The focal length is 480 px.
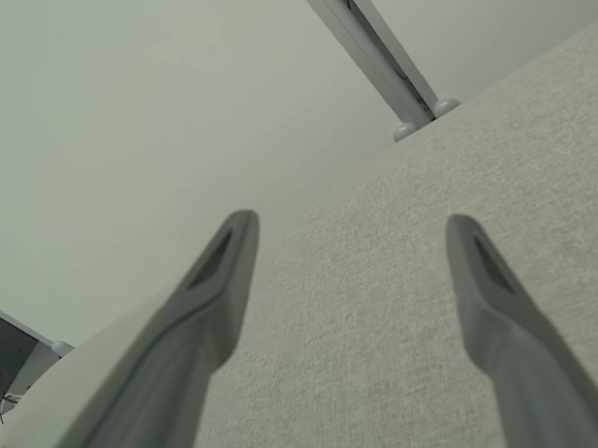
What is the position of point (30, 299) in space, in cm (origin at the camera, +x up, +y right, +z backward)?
(-16.5, -58.9, -112.6)

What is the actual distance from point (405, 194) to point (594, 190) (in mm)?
133

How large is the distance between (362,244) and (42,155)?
730 millimetres

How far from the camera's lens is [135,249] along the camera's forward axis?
0.97 meters

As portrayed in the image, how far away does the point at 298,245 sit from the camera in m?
0.39

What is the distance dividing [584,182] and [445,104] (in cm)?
46.6

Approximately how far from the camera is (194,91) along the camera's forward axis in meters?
0.72

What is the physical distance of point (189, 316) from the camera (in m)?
0.08

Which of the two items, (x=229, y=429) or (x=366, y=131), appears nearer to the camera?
(x=229, y=429)

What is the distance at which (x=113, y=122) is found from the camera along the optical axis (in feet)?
2.57

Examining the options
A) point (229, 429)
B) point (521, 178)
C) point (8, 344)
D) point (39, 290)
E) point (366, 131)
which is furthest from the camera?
point (8, 344)

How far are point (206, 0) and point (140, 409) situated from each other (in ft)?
2.18

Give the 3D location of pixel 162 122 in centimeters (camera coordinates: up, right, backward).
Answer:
(16.1, -21.2, -76.7)

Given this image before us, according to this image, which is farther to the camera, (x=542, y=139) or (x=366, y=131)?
(x=366, y=131)

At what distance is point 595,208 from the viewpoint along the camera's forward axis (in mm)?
202

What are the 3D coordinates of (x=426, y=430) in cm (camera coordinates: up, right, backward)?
(-8.4, 5.2, -19.2)

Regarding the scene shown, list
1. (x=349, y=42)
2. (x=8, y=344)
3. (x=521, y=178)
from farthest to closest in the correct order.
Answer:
(x=8, y=344)
(x=349, y=42)
(x=521, y=178)

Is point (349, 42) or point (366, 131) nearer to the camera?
point (349, 42)

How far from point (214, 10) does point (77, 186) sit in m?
0.43

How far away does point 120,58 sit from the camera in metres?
0.71

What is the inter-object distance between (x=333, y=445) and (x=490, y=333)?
16.8cm

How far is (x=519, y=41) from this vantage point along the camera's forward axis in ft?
1.93

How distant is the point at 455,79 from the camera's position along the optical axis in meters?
0.64
